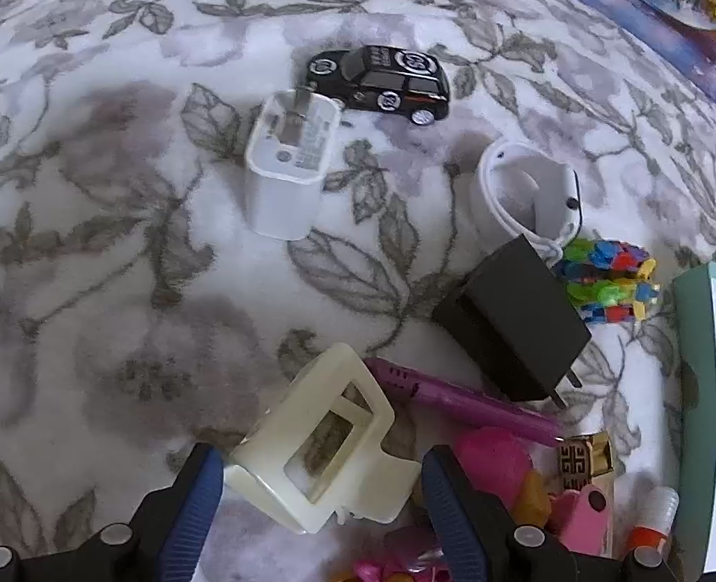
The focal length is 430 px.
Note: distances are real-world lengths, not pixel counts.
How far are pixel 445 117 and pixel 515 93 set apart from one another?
2.51 inches

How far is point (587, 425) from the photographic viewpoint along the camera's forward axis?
6.55 inches

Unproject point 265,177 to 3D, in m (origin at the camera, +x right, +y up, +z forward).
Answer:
(-0.029, 0.036, 0.129)

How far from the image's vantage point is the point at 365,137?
0.623ft

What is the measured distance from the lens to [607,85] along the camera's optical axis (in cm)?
24.7

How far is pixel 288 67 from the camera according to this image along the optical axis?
19.7 cm

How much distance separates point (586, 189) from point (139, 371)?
236 mm

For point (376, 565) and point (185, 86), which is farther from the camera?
point (185, 86)

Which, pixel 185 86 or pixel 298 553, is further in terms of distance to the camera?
pixel 185 86

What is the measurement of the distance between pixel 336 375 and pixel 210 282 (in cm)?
6.4

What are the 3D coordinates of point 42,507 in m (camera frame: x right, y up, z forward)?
(-0.117, -0.078, 0.111)

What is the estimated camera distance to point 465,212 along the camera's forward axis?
18.7 centimetres

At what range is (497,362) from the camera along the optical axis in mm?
152

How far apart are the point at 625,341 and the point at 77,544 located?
259 millimetres

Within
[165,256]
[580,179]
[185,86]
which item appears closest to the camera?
[165,256]

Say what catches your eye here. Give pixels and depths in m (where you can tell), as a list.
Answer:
- colourful block chain (605, 281)
- white charger (285, 162): 0.132 m
- white case (526, 183): 0.199 m
- black toy car (383, 81): 0.179 m
- black charger (515, 322): 0.143 m

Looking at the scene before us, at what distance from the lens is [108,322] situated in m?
0.140

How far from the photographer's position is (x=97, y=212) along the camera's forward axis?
15.3 centimetres
